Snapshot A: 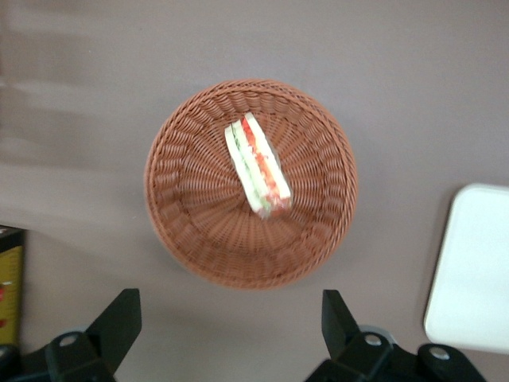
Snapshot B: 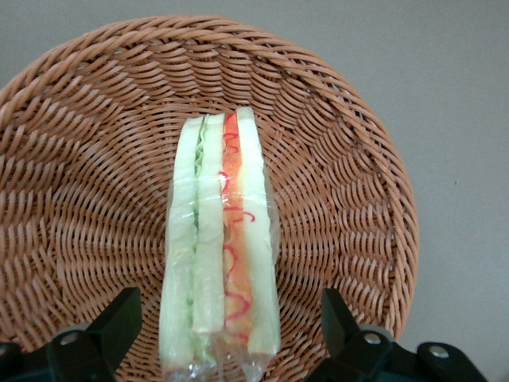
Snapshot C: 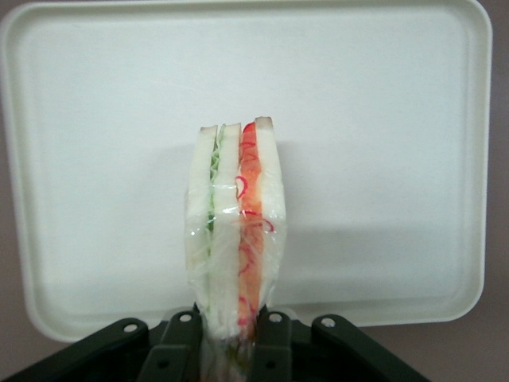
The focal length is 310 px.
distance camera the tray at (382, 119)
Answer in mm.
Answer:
256 mm.
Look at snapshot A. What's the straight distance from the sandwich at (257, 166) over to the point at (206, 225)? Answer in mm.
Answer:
155 mm.
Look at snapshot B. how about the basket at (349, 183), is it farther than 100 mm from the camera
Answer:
Yes.
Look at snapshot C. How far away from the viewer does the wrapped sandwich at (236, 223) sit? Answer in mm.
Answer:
120 mm.
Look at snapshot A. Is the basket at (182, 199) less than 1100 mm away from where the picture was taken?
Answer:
Yes.
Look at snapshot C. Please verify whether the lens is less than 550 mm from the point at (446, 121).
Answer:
Yes.
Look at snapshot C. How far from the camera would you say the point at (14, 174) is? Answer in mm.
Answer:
251 mm.
